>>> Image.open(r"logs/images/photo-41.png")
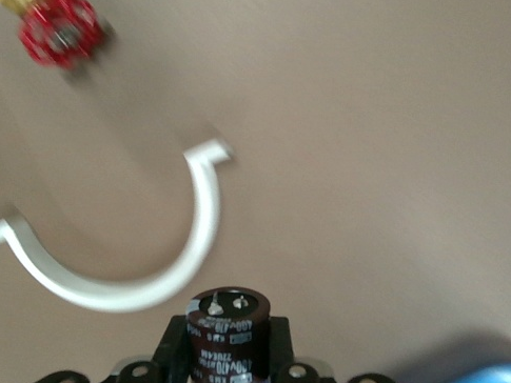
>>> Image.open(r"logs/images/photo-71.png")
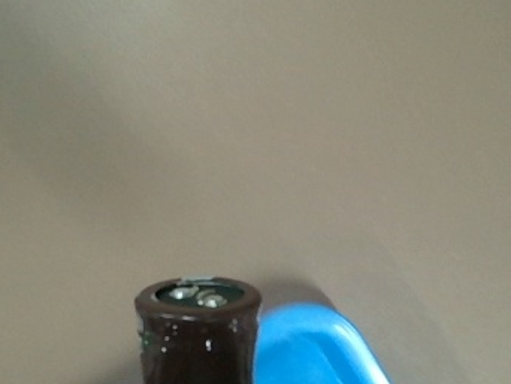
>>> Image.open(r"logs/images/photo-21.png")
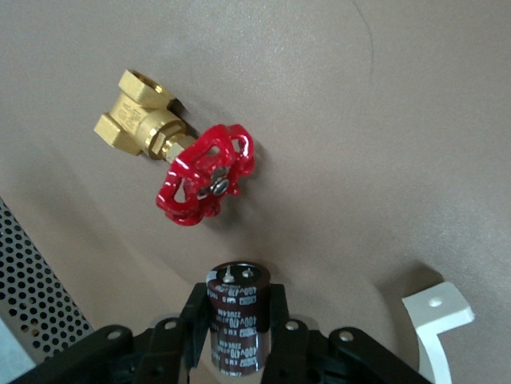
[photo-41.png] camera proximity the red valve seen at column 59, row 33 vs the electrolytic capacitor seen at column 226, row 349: electrolytic capacitor
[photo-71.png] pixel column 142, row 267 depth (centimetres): 34
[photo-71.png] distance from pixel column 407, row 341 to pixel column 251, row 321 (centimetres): 24
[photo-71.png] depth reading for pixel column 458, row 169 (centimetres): 35
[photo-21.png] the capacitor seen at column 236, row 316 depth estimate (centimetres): 14
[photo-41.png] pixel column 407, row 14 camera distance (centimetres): 27
